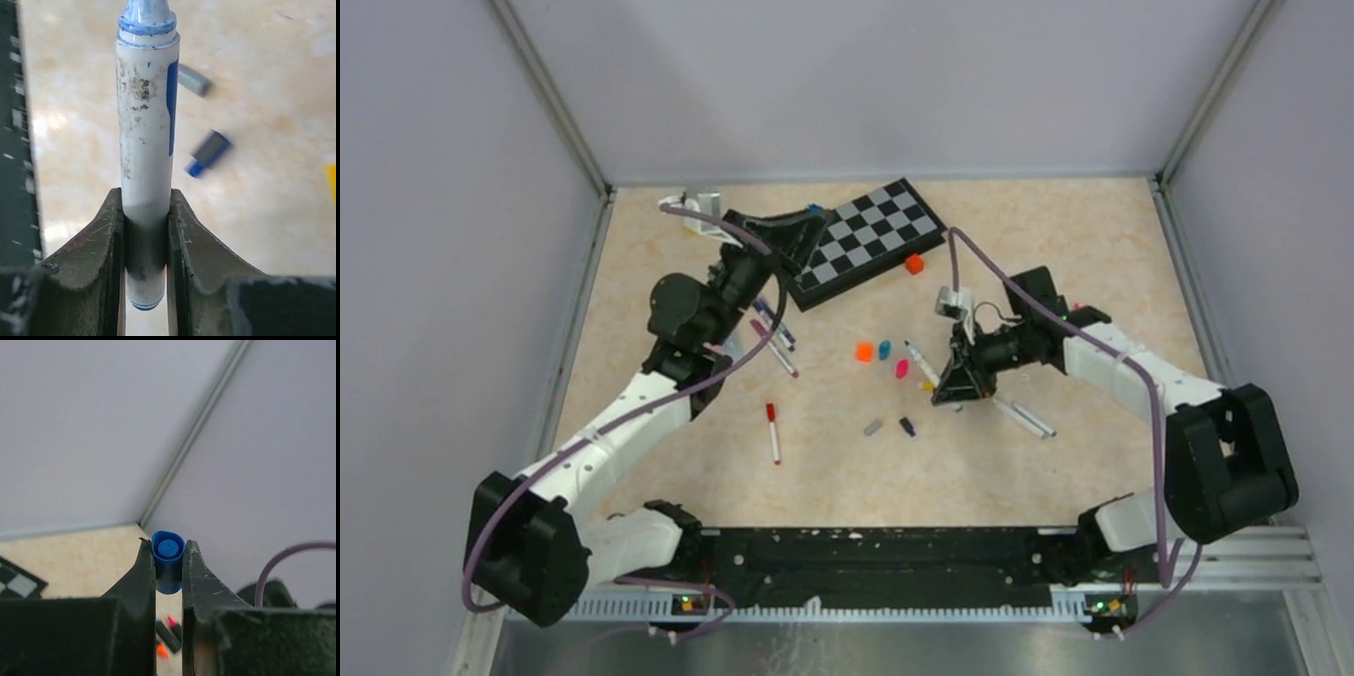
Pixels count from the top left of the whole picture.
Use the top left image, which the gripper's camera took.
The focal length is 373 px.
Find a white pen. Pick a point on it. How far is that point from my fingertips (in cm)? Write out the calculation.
Where the fingertips would meet: at (150, 198), depth ≈ 14.9 cm
White pen: at (146, 110), depth ≈ 8.7 cm
Ahead = object depth - fingertip depth = 8.7 - 14.9 = -6.2 cm
Right of the fingertips ≈ 0.1 cm
Down from the fingertips ≈ -2.9 cm
Straight-line distance = √(ahead² + right² + down²) = √((-6.2)² + 0.1² + (-2.9)²) = 6.8 cm
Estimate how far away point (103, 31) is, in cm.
31.1
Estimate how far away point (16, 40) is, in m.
0.357
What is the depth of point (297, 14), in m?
0.238
